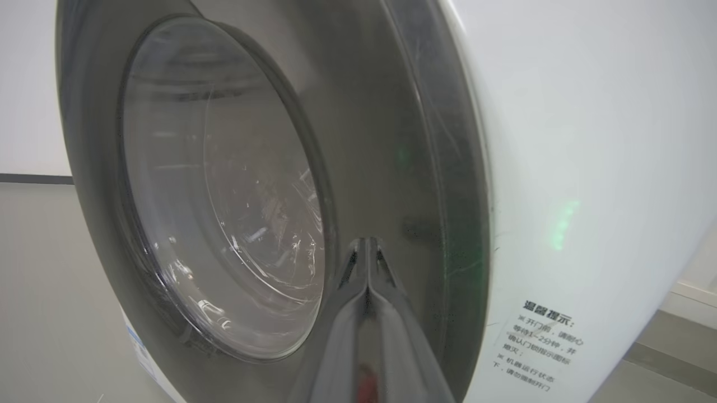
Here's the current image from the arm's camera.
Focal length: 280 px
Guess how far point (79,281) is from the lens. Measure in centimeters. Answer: about 72.1 cm
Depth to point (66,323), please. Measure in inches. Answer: about 24.0 in
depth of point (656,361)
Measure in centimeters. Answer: about 64.4 cm
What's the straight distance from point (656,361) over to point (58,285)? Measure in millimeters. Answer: about 1573 mm
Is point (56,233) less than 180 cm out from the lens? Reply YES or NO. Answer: YES
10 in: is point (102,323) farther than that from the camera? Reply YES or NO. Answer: YES
